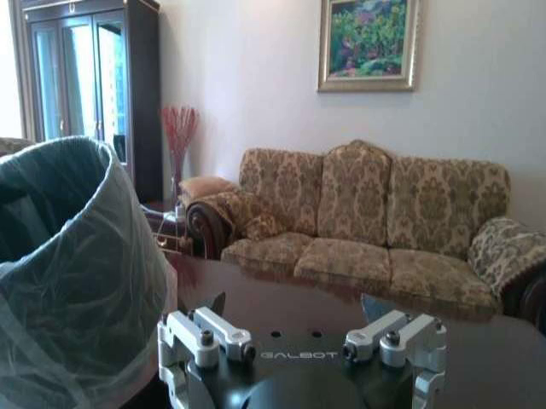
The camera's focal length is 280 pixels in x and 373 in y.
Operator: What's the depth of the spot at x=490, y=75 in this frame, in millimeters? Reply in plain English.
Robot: Looking through the camera, the spot at x=490, y=75 is about 2093 millimeters away.
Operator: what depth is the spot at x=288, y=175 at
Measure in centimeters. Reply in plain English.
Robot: The range from the camera to the spot at x=288, y=175 is 239.5 centimeters.
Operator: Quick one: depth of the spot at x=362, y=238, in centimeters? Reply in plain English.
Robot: The depth of the spot at x=362, y=238 is 217.0 centimeters.
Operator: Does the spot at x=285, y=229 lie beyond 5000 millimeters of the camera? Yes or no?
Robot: no
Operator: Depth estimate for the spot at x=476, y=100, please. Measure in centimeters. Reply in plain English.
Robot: The camera is separated from the spot at x=476, y=100 by 213.9 centimeters.
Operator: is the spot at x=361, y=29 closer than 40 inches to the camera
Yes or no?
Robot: no
